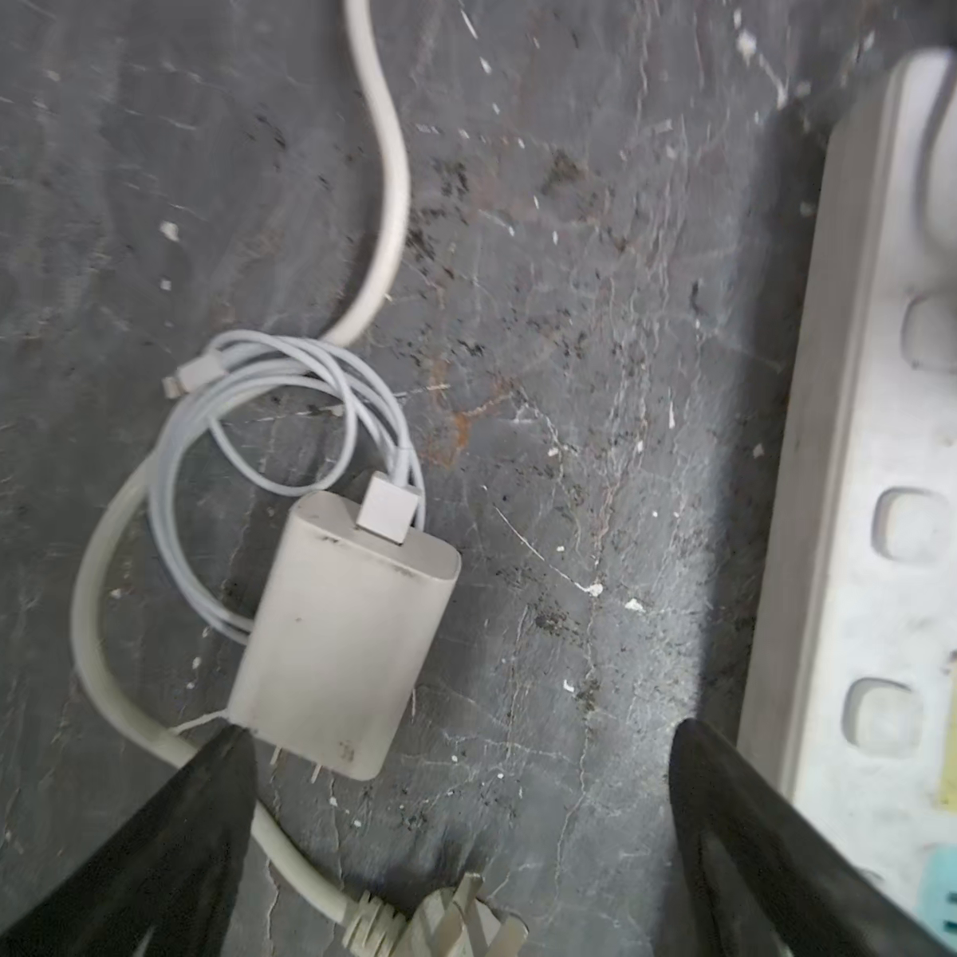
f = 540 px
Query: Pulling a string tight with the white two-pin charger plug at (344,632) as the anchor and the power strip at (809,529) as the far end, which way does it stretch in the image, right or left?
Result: right
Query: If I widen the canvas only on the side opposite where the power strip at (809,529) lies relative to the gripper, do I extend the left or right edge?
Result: left
